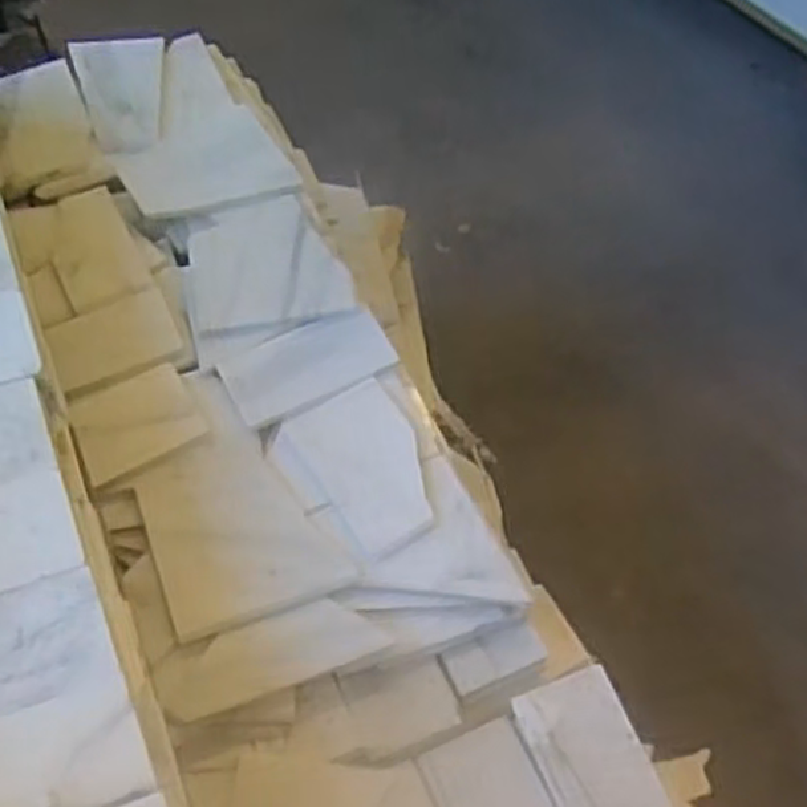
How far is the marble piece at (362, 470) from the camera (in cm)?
80.7
